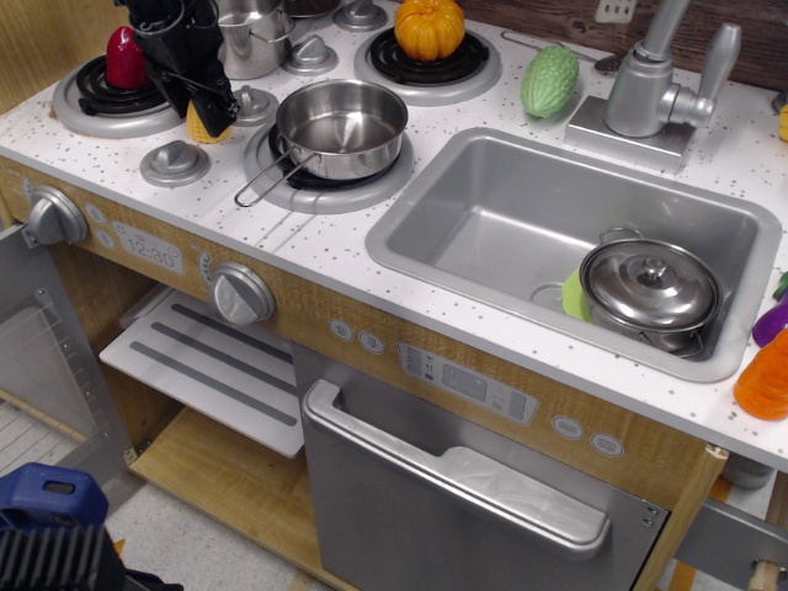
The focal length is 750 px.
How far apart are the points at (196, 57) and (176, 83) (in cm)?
5.8
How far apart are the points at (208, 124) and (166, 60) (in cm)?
5.9
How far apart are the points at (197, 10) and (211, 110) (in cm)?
7.2
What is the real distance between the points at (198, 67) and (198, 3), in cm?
4.7
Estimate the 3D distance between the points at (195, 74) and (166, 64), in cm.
2.3
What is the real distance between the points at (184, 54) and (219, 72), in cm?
2.7
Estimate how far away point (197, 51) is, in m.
0.553
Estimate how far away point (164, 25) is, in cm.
51.7
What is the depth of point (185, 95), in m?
0.617
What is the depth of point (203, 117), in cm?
58.1
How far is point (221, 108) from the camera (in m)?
0.569
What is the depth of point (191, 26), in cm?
53.5
